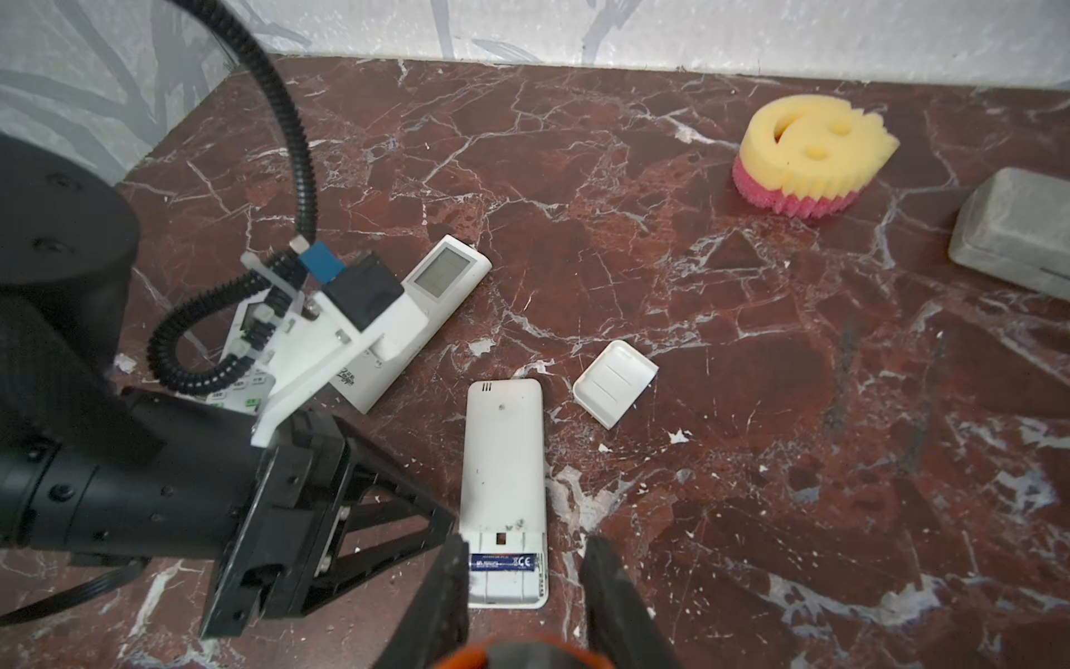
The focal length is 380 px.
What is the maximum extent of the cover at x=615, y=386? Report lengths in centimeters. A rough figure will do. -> approximately 6 centimeters
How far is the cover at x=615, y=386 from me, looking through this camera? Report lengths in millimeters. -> approximately 268 millimeters
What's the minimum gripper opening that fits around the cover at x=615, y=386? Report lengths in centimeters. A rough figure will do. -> approximately 4 centimeters
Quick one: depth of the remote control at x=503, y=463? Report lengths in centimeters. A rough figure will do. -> approximately 24 centimeters
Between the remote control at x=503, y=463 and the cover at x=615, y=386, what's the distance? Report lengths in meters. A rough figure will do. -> approximately 0.09 meters
